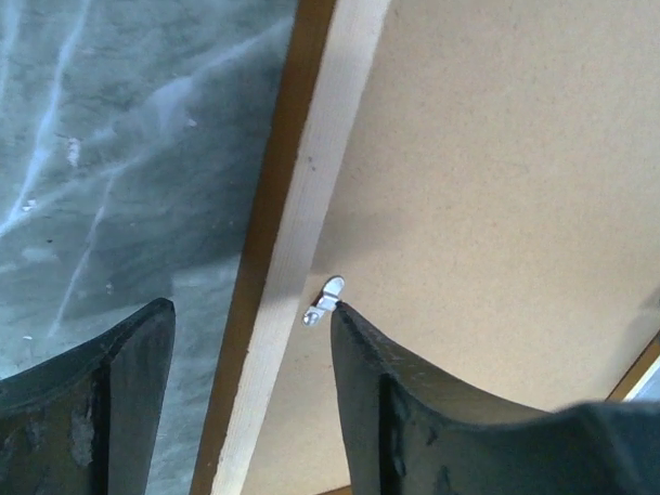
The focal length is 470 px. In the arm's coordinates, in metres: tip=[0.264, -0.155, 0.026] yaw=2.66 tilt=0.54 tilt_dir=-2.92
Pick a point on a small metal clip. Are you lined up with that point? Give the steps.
Small metal clip: pixel (310, 317)
Where the gripper would land: (234, 283)
Gap right in the image ~ 0.031 m
Gap up in the image ~ -0.025 m
Image right, in the arm's axes = (cos(yaw), sin(yaw)) = (cos(2.66), sin(2.66)) = (-0.886, 0.463)
Image up, in the arm's axes = (-sin(yaw), cos(yaw)) = (-0.463, -0.886)
Move = gap right * image right + gap up * image up = 0.031 * (-0.886, 0.463) + (-0.025) * (-0.463, -0.886) = (-0.016, 0.037) m
Target = tip + move = (0.264, -0.155) + (-0.016, 0.037) = (0.248, -0.118) m
Distance to move = sqrt((-0.016)**2 + 0.037**2) = 0.040 m
Lined up (within 0.02 m)? 0.040 >= 0.02, so no
